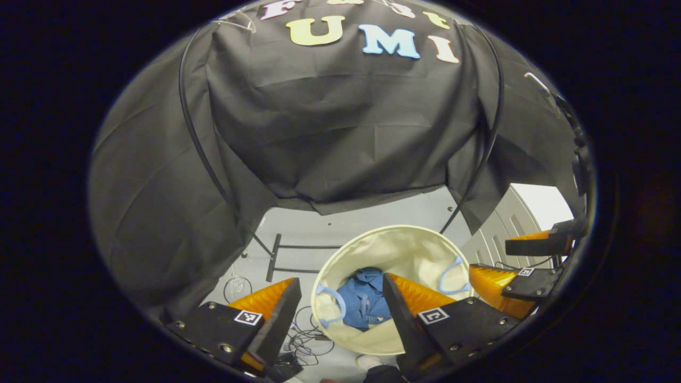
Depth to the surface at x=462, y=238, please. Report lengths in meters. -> Roughly 0.778 metres from the viewpoint.
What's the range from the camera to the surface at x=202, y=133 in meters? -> Depth: 0.580 metres.
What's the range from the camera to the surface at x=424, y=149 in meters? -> Estimated at 0.861 metres.
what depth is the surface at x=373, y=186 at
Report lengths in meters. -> Maybe 1.030 metres.
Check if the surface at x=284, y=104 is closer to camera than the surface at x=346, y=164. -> yep
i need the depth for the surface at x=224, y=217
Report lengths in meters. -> Close to 0.783 metres.
